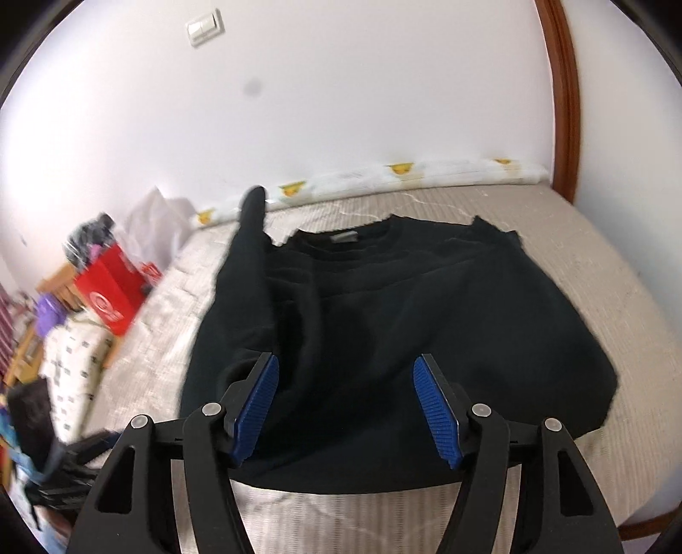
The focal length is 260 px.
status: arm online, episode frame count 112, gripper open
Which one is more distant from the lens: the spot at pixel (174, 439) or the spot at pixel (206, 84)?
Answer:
the spot at pixel (206, 84)
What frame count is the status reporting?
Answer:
112 frames
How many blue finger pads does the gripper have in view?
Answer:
two
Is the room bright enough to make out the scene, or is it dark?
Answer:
It's brightly lit and the scene is easy to make out.
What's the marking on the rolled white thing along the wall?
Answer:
yellow printed motifs
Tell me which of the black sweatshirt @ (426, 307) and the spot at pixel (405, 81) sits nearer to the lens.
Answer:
the black sweatshirt @ (426, 307)
